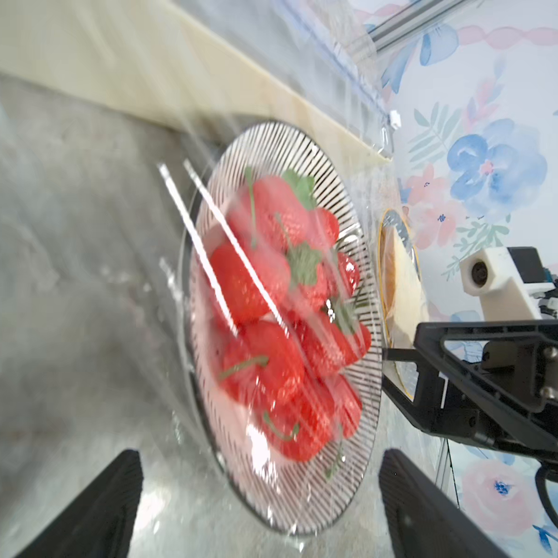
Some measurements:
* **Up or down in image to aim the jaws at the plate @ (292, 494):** down
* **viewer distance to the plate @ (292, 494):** 14 cm
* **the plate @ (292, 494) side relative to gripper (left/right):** right
